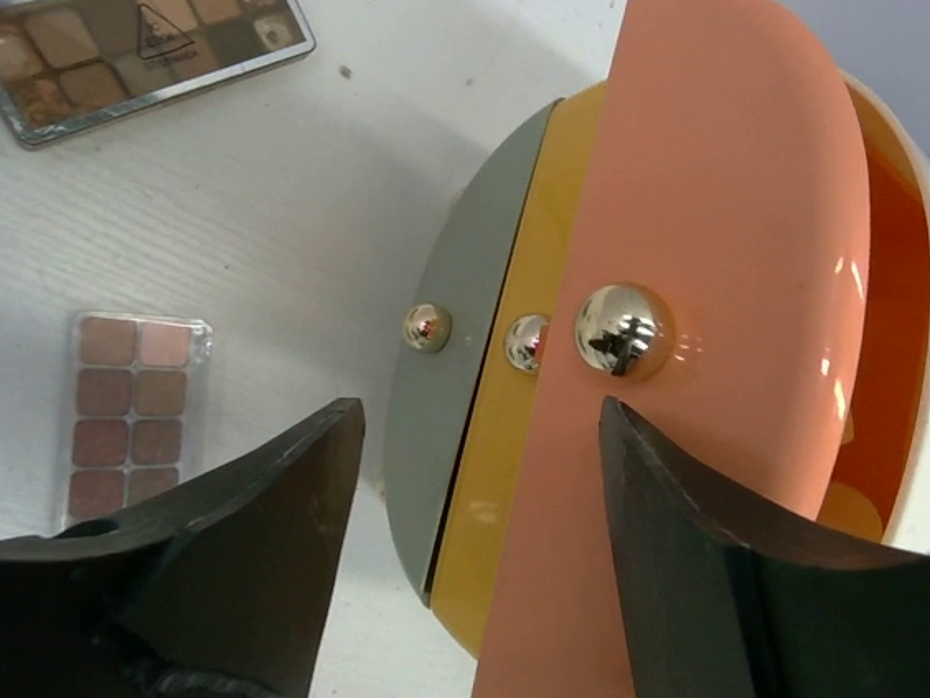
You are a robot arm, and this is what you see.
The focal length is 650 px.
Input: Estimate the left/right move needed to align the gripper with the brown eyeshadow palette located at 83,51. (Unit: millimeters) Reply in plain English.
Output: In the left-right direction, the brown eyeshadow palette located at 83,51 is displaced from the claw by 162 mm left.
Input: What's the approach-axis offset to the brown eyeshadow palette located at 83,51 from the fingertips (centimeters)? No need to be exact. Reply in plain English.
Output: Along the gripper's pointing direction, the brown eyeshadow palette located at 83,51 lies ahead of the fingertips by 17 cm.
